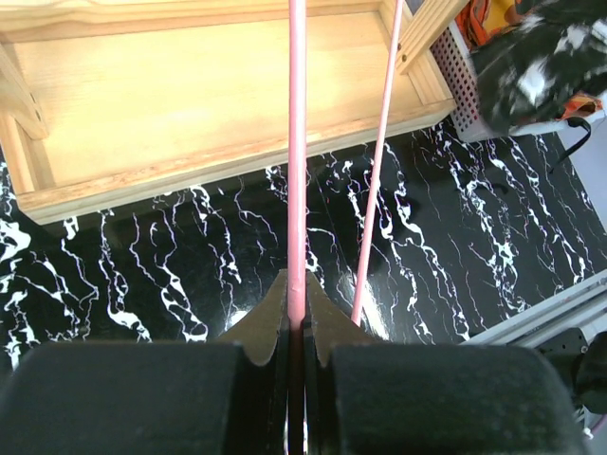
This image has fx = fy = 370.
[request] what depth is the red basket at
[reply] I'd need a view that shows the red basket, and this one doesn't.
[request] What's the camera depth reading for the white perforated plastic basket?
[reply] 54.8cm
